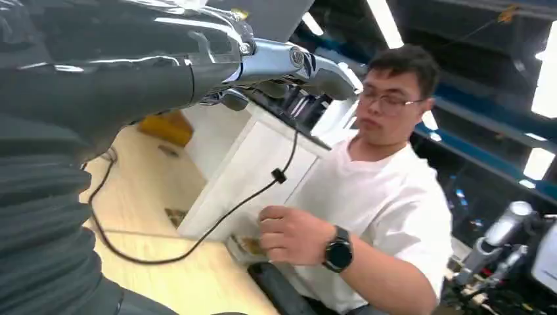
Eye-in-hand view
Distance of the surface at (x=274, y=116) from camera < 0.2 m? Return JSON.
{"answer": false}
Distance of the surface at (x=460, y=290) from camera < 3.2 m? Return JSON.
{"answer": true}
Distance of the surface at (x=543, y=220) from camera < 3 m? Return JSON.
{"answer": true}
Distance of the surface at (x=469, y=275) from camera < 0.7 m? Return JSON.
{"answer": false}
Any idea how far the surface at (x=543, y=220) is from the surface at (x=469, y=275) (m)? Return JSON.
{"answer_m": 0.45}
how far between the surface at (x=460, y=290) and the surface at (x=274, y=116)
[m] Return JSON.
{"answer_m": 1.69}
